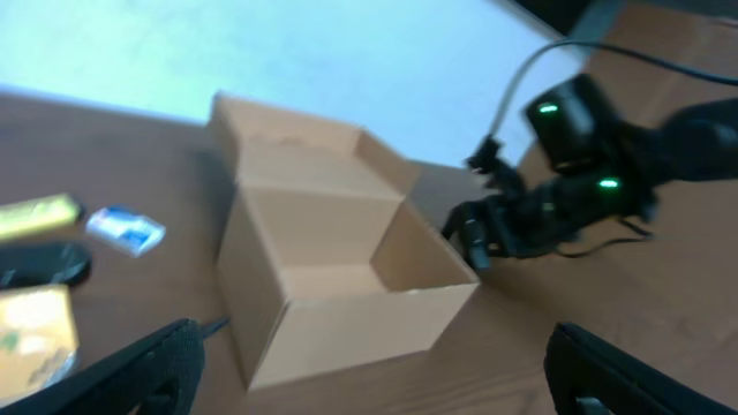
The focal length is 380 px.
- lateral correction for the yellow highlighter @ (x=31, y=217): Left.
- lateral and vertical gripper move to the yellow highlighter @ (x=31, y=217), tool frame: Left 283 millimeters and down 70 millimeters.
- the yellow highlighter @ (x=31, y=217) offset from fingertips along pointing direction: 201 millimeters.
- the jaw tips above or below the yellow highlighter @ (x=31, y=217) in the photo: Below.
